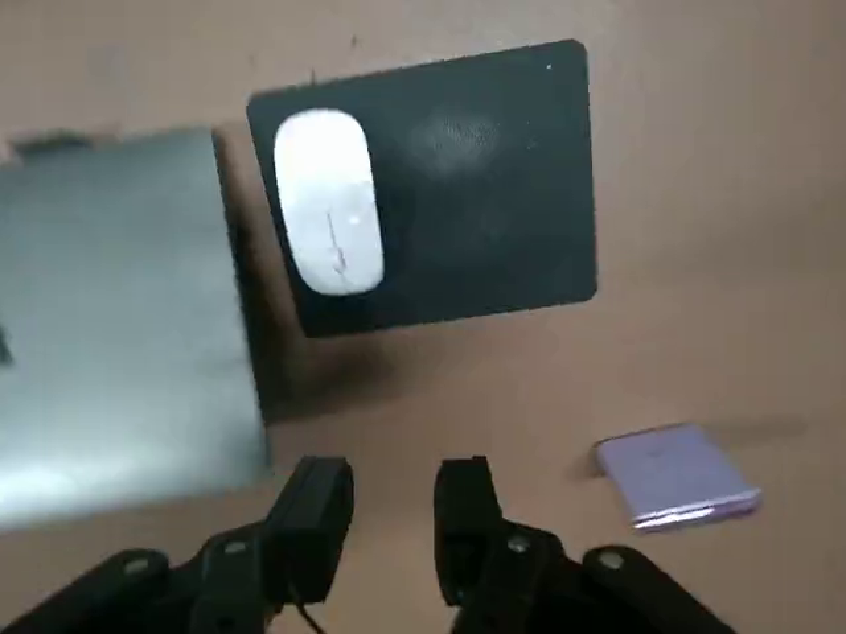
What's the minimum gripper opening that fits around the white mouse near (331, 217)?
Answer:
2.2 inches
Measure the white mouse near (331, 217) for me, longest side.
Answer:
4.4 inches
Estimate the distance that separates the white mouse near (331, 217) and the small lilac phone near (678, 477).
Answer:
10.8 inches
